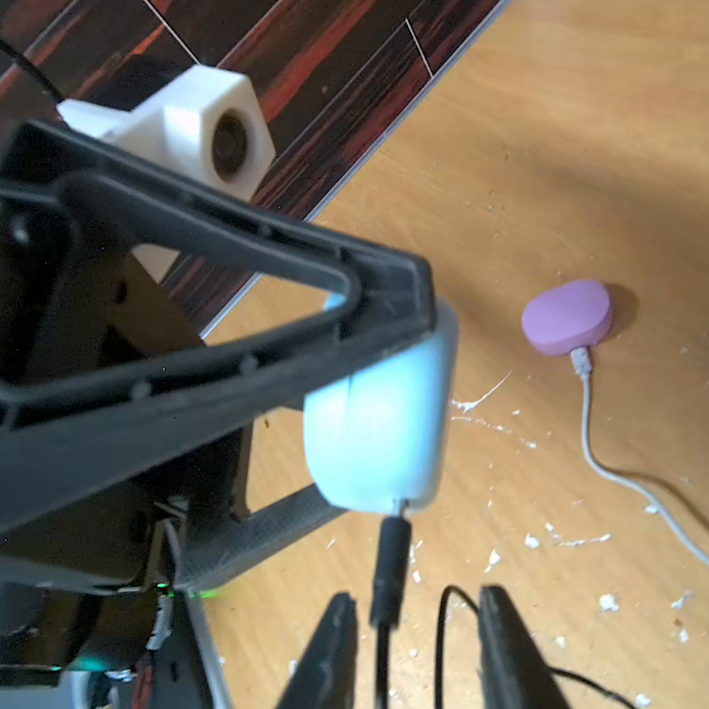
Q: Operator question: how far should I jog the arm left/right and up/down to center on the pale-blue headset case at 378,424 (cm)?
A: left: 0.5, up: 3.6
